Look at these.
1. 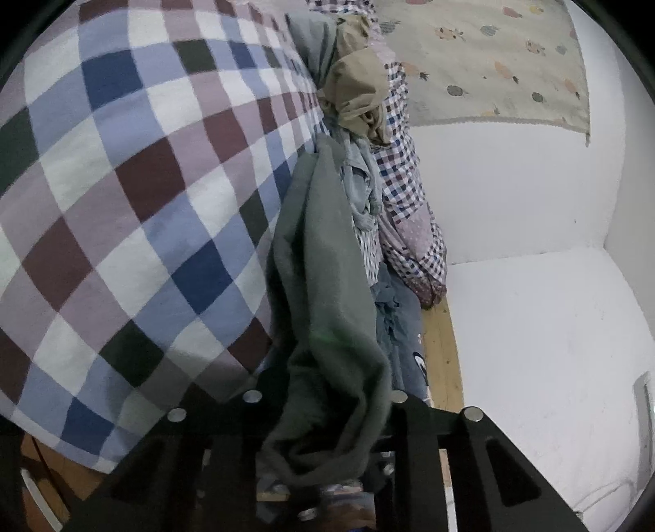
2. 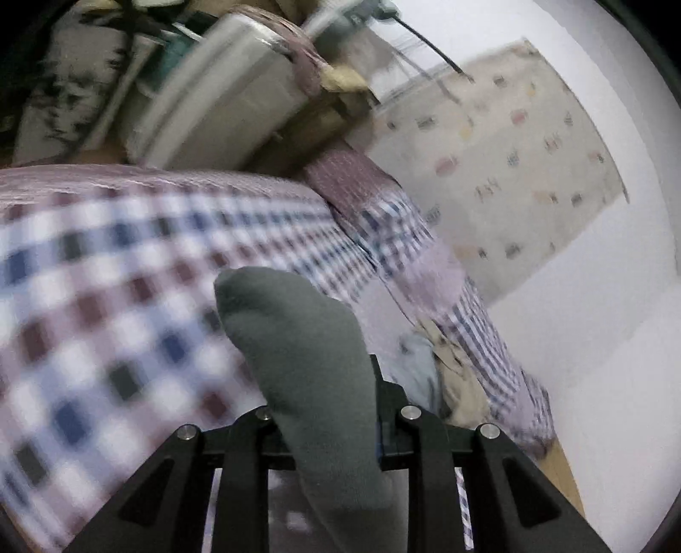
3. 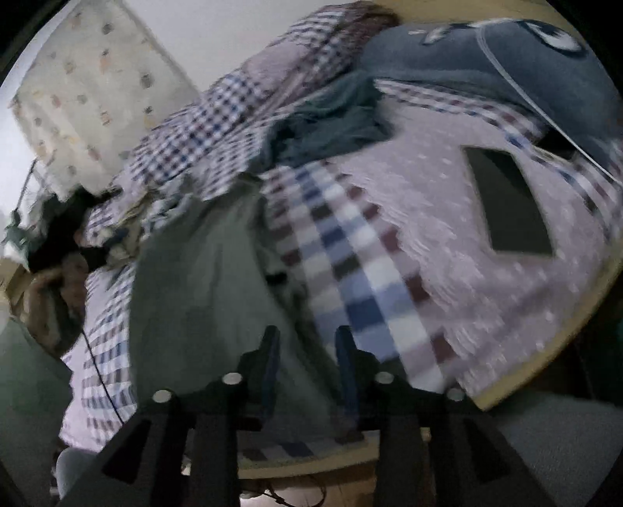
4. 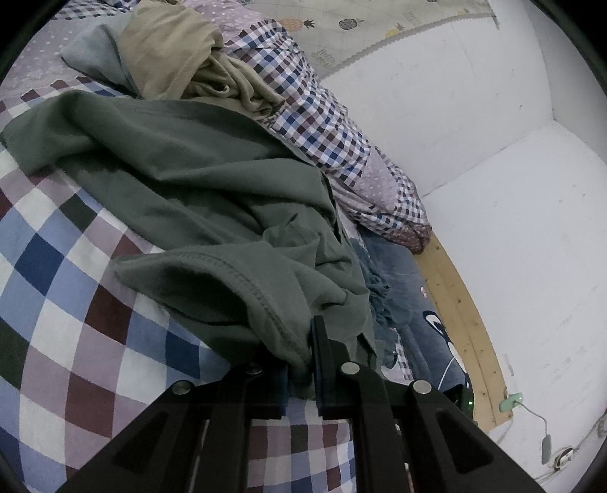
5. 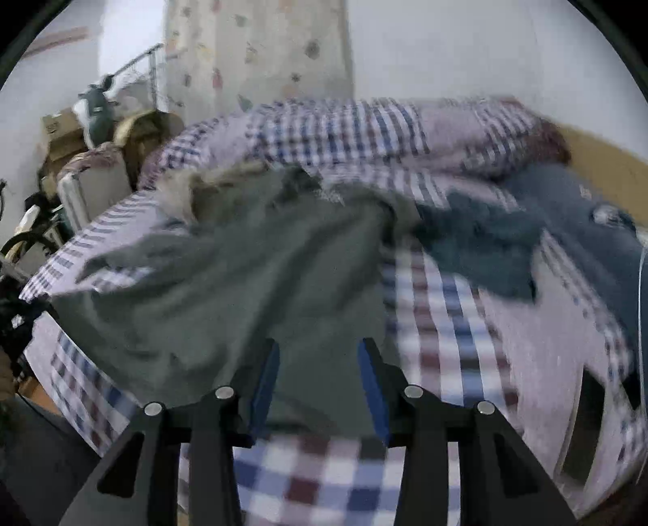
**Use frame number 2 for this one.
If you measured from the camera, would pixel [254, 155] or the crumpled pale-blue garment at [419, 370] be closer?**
the crumpled pale-blue garment at [419, 370]

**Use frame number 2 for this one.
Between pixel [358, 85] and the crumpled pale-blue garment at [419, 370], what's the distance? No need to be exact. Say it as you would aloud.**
one thousand seventy-four millimetres

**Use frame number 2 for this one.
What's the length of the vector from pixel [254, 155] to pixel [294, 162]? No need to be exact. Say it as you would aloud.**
one hundred eighty-eight millimetres

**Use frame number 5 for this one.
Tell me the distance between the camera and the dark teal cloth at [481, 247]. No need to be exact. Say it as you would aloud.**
three hundred fifty-five millimetres

